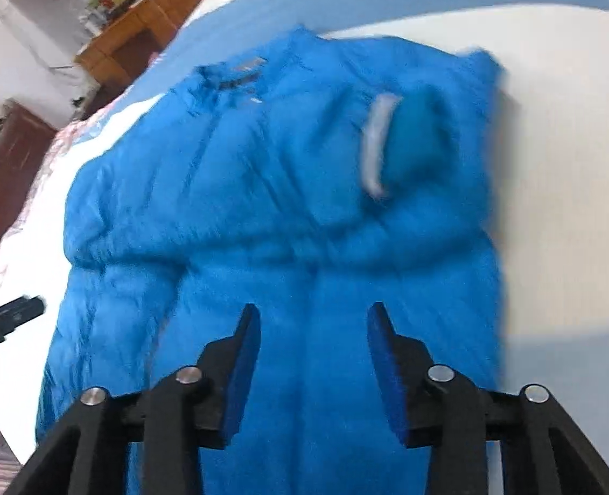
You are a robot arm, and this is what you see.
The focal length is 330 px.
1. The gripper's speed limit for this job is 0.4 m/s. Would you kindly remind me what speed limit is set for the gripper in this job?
The gripper's speed limit is 0.4 m/s.
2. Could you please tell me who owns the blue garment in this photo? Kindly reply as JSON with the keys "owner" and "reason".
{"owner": null, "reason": "The photo does not show who owns the garment, so I cannot tell."}
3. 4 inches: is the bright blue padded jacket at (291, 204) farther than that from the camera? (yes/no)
yes
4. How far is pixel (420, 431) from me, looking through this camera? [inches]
Close to 2.5 inches.
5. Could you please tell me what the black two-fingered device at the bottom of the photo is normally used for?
Gripping and picking up objects
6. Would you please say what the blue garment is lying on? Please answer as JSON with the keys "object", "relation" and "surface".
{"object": "blue garment", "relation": "on", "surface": "pale fabric-like surface with blue-grey areas"}
